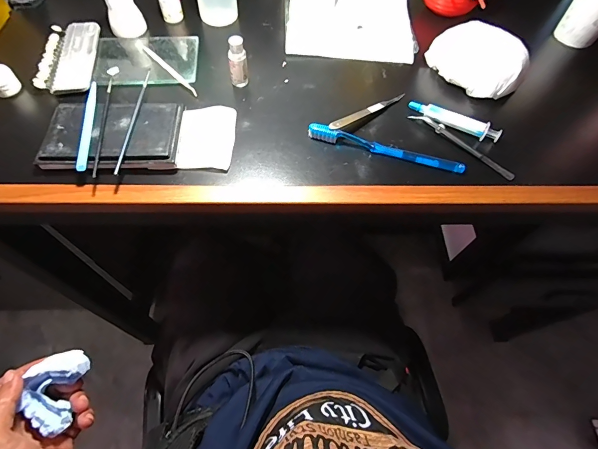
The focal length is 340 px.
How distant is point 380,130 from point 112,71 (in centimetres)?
37.4

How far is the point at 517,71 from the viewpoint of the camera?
0.449m

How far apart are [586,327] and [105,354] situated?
1.416m

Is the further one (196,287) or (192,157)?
(196,287)

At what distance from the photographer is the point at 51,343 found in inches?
40.47

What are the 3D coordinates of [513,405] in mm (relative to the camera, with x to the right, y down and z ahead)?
(630, 531, 1019)

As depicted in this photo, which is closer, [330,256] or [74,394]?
[74,394]

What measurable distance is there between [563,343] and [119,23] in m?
1.332

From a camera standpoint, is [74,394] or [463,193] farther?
[463,193]

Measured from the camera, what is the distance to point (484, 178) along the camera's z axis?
40.8 centimetres

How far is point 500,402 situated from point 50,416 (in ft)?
3.792

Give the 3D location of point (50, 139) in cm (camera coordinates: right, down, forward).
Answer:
(-28.2, -9.7, 37.7)

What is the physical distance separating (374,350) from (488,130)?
35.9 cm

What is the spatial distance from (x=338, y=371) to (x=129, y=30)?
57.6 cm

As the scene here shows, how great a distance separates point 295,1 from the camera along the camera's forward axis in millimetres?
552

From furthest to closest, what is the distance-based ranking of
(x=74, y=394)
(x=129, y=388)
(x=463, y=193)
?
1. (x=129, y=388)
2. (x=463, y=193)
3. (x=74, y=394)

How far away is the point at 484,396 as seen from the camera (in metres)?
1.039

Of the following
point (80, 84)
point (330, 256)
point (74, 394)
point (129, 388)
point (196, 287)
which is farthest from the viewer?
point (129, 388)

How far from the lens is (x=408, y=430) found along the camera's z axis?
1.249ft

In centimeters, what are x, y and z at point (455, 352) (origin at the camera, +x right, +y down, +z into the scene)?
(49.9, 40.9, 110.5)

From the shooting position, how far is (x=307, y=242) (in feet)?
2.007

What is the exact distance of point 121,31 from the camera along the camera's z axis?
0.498 meters

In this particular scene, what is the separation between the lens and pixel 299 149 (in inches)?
16.52
